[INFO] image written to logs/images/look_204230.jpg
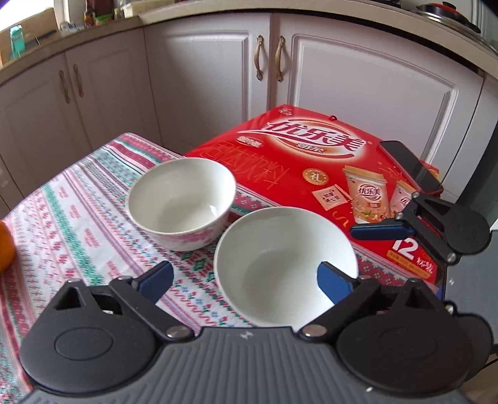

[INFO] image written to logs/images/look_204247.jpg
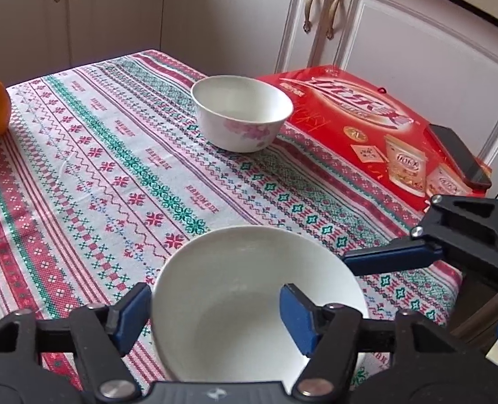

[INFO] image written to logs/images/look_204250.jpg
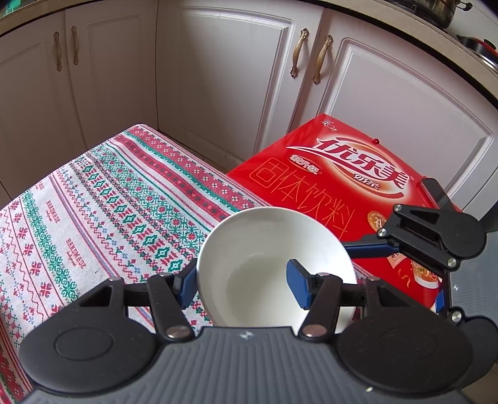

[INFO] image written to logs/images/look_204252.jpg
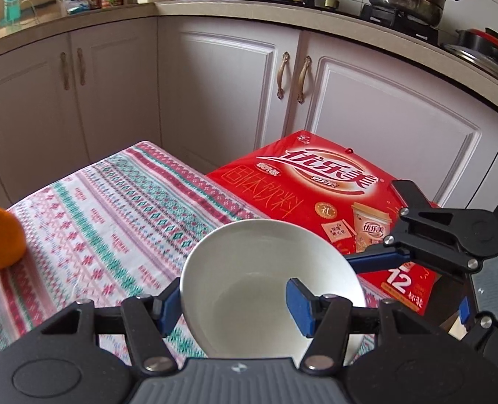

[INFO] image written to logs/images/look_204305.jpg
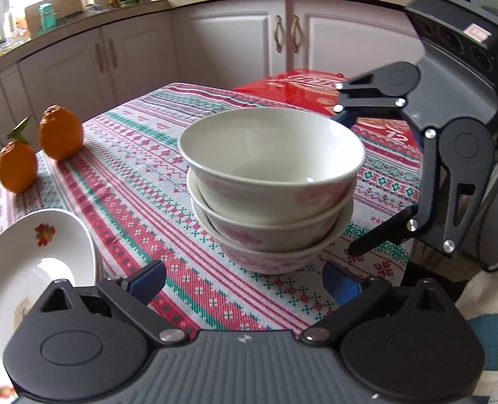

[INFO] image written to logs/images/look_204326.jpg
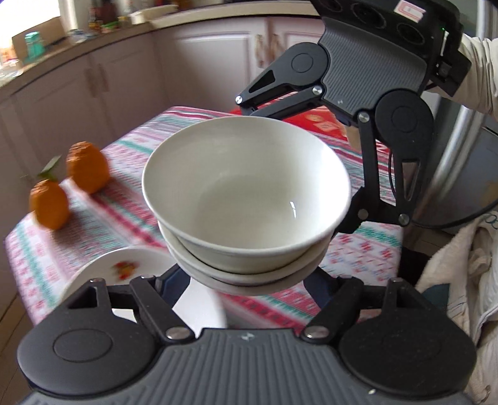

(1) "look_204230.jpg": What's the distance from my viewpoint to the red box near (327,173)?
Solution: 34.3cm.
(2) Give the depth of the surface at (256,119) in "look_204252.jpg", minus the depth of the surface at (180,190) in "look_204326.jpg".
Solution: 71.4cm.
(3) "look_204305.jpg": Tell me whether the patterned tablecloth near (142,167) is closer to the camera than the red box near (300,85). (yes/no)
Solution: Yes.
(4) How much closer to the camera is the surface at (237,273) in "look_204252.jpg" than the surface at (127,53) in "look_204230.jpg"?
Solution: 55.4cm.
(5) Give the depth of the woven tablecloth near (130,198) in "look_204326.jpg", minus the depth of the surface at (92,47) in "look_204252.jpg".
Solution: -39.4cm.
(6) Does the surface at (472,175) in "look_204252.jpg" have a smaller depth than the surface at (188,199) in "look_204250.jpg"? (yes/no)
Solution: No.
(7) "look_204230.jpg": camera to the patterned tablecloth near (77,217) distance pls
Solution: 25.9cm.
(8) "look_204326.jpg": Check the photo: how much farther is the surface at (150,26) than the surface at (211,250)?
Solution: 73.9cm.
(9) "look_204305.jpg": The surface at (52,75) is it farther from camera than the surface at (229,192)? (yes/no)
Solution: Yes.
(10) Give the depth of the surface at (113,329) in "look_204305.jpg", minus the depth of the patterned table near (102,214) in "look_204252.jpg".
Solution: -31.1cm.
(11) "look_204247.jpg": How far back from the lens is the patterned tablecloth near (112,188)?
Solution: 28.9cm.
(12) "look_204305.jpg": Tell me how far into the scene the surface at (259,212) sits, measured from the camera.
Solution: 11.2cm.
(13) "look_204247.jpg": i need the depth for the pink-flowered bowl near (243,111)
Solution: 39.5cm.
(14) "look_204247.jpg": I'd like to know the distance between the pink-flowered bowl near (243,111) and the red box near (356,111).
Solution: 23.8cm.
